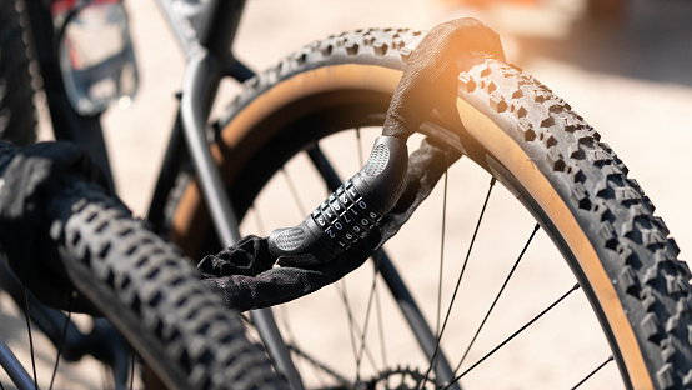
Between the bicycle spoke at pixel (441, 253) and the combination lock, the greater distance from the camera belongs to the bicycle spoke.
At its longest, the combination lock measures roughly 0.111 metres.
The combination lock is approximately 0.035 metres in width.
